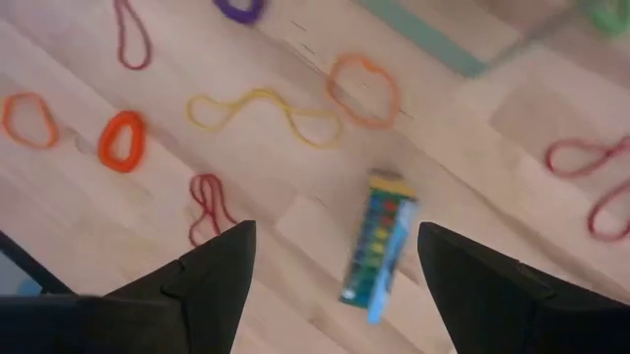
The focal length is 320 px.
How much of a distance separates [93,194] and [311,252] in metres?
0.23

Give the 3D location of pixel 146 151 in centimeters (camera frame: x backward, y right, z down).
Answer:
(-30.4, -15.9, -2.5)

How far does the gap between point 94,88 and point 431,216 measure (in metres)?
0.34

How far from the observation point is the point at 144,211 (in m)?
0.31

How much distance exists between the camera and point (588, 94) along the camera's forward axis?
0.23m

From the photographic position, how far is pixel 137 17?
289mm

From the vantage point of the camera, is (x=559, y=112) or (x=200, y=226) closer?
(x=559, y=112)

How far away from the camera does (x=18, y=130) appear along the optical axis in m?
0.33

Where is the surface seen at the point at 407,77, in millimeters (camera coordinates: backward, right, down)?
(-256, 76, -82)

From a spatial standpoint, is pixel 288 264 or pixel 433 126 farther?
pixel 288 264

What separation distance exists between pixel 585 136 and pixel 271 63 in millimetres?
253

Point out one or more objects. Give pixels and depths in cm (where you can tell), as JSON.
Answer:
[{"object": "small crayon pack", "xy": [379, 245], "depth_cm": 18.4}, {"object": "long yellow band", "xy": [261, 92]}, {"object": "orange band", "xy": [364, 88]}]

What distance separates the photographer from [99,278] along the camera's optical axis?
1.089 ft

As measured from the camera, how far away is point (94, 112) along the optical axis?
309 millimetres

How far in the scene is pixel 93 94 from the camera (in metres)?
0.31

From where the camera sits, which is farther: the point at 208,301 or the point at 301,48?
the point at 301,48

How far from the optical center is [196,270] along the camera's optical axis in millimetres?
70

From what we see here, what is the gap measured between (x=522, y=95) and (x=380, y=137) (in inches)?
4.37
